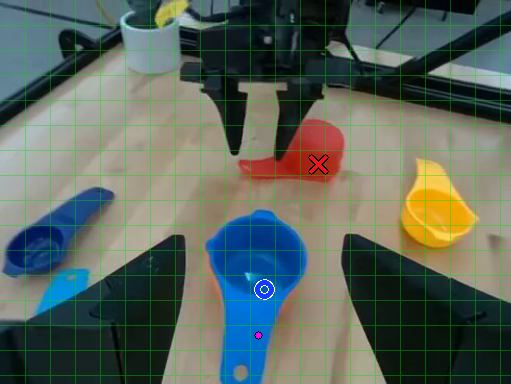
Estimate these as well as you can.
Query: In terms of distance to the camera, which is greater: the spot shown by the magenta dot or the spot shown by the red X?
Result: spot shown by the red X
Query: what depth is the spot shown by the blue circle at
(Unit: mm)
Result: 321
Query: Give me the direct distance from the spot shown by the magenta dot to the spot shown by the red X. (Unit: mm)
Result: 228
